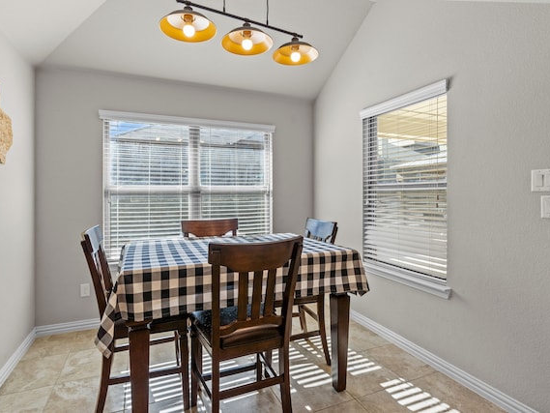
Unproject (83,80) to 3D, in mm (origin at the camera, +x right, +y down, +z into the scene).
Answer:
(-1723, -1130, 2918)

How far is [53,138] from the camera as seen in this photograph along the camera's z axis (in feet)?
9.30

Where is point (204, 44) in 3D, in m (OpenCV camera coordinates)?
(-0.64, -1.46, 2.96)

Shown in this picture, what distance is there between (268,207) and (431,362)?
215 cm

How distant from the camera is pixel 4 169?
2162 millimetres

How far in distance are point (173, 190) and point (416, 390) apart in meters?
2.62

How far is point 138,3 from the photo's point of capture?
255cm

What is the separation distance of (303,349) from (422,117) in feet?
6.62

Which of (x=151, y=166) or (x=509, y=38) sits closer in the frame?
(x=509, y=38)

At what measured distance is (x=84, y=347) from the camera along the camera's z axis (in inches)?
102

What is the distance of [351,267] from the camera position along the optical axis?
1995 mm

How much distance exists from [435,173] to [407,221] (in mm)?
462

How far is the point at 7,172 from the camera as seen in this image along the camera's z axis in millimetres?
2211

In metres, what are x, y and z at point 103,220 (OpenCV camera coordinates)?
(-1.59, 0.13, 3.02)

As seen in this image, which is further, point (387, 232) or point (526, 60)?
point (387, 232)

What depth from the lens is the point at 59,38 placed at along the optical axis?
258cm

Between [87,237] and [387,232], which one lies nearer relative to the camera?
[87,237]

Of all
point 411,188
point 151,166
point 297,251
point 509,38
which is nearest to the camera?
point 297,251

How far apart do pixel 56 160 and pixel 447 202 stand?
10.4 feet

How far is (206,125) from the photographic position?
11.1ft

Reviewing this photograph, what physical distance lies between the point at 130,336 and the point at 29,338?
5.81ft

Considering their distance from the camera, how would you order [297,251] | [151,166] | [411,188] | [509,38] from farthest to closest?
[151,166]
[411,188]
[509,38]
[297,251]

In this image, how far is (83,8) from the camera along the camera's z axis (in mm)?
2412
